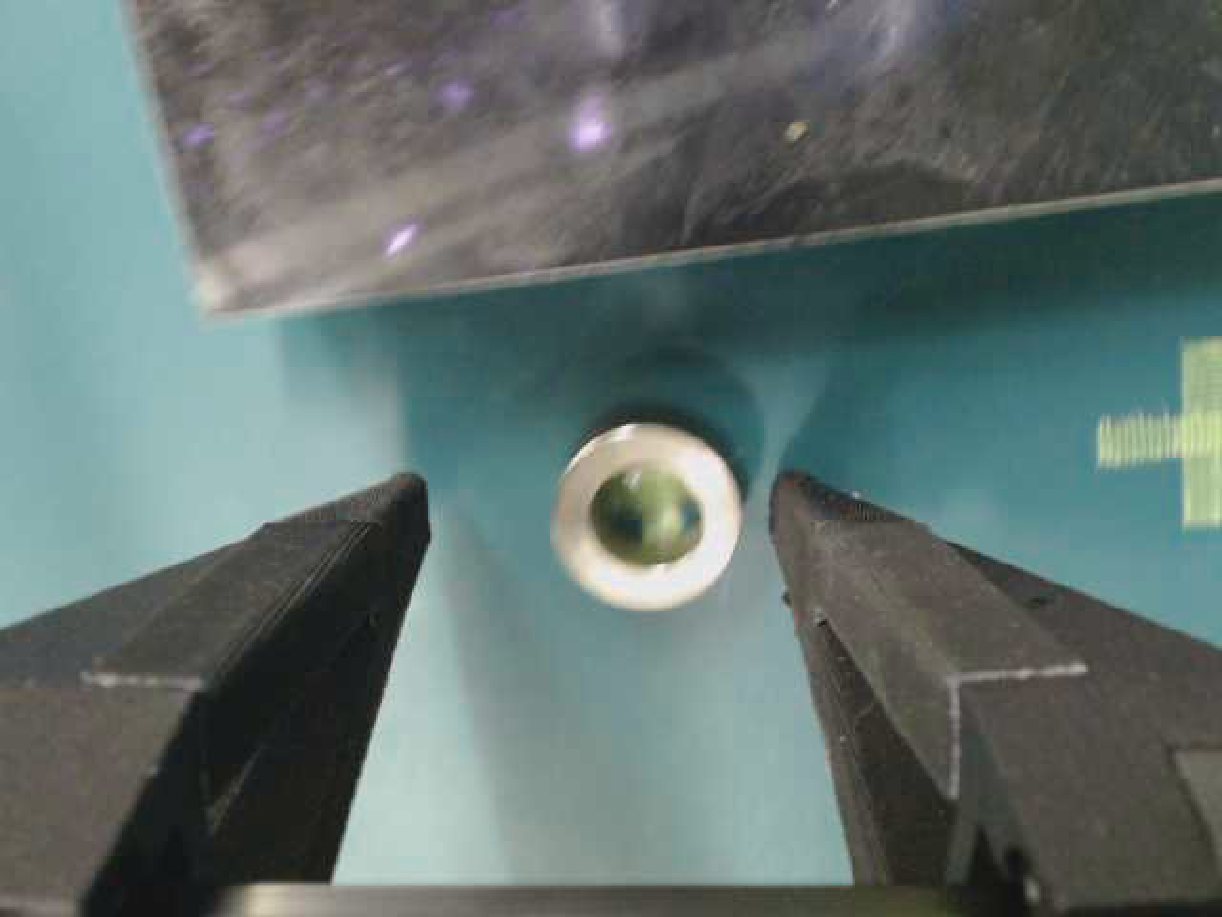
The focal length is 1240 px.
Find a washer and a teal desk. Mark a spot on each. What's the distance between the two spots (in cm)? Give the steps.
Washer: pixel (648, 518), depth ≈ 16.7 cm
Teal desk: pixel (575, 767), depth ≈ 18.5 cm
Difference across the image ≈ 3.9 cm
Depth difference = 18.5 - 16.7 = 1.8 cm
Total distance = √(difference across the image² + depth difference²) = √(3.9² + 1.8²) = 4.3 cm
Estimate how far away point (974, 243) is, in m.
0.15
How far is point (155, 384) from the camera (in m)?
0.17
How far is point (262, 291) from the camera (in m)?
0.14
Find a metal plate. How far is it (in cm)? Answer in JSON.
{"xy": [669, 134], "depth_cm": 12.6}
